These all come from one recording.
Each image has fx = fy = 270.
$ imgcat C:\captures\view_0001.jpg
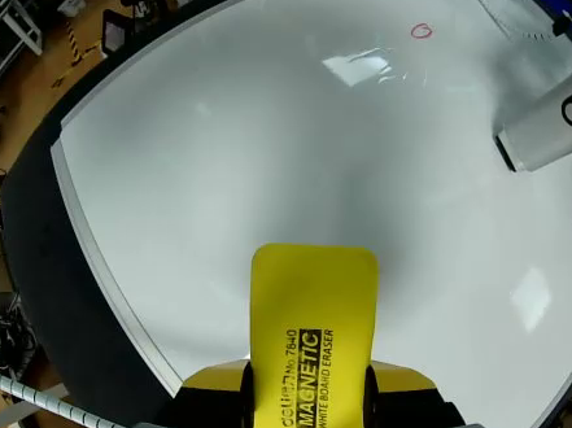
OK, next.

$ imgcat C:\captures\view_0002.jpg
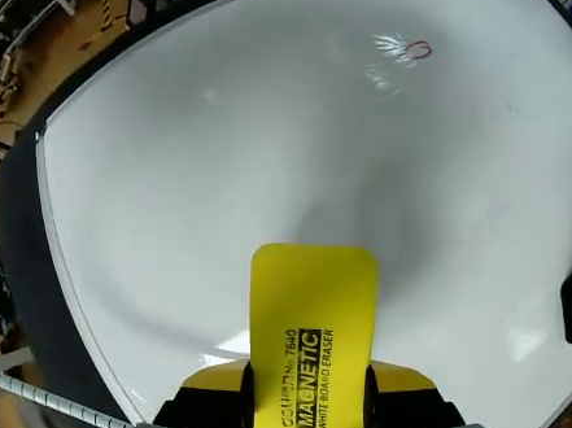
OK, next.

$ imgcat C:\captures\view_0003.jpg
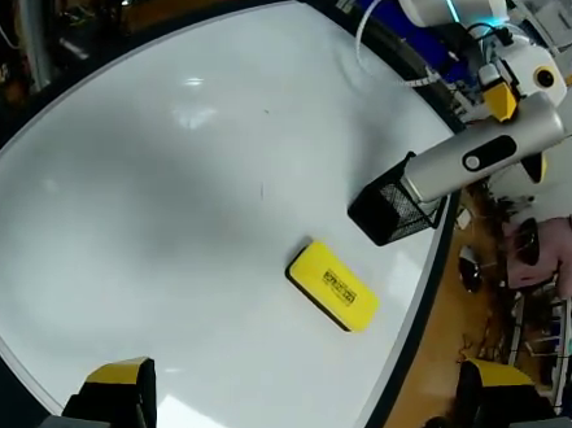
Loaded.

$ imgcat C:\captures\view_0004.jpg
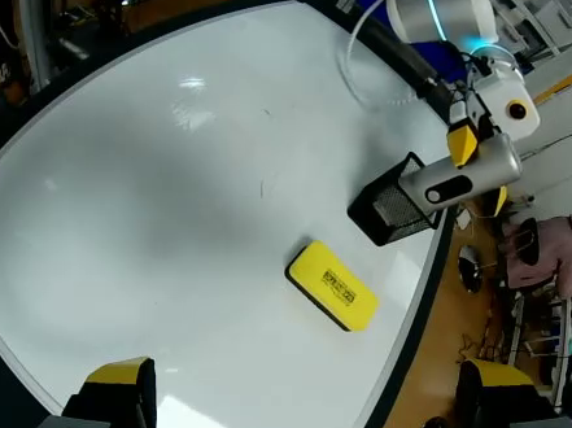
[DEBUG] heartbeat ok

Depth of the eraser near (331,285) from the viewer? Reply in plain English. Maybe 28 centimeters.
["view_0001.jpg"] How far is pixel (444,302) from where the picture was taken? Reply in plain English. Pixel (444,302) sits about 17 centimeters away.
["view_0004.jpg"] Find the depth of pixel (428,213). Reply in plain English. 28 centimeters from the camera.
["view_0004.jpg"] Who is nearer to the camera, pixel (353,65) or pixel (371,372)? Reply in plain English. Pixel (371,372) is closer to the camera.
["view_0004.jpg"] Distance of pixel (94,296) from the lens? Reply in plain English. The depth is 21 centimeters.
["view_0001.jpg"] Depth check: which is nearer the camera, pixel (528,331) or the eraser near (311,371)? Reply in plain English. That's the eraser near (311,371).
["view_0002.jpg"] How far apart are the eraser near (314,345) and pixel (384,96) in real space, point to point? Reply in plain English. Looks like 18 centimeters.
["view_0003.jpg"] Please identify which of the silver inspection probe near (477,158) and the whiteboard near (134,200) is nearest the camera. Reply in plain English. The silver inspection probe, it seems.
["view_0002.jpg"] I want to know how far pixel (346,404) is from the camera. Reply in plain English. 8 centimeters.
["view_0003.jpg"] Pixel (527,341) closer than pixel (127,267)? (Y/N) N
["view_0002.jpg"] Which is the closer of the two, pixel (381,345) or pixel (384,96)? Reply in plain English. Pixel (381,345), by the look of it.
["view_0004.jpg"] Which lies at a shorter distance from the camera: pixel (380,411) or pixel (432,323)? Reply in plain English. Pixel (380,411) is closer.
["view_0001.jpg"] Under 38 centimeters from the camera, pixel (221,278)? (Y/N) Y
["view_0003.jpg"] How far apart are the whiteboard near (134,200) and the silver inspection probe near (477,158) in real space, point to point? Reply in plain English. I get 34 centimeters.
